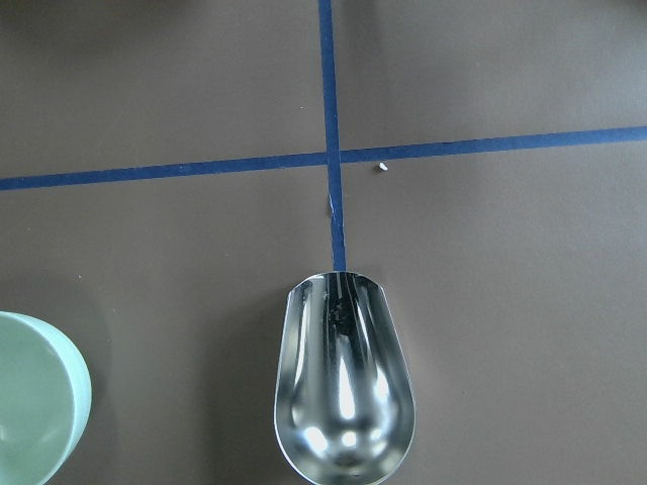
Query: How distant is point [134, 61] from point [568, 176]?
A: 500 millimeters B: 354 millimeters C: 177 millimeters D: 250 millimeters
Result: B
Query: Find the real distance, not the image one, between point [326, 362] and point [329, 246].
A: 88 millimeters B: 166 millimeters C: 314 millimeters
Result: A
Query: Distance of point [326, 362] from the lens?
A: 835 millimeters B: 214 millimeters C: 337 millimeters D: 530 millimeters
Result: C
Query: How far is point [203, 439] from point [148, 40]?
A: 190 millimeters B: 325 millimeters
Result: B
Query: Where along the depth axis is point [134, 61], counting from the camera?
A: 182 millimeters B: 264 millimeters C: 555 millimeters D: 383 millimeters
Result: D
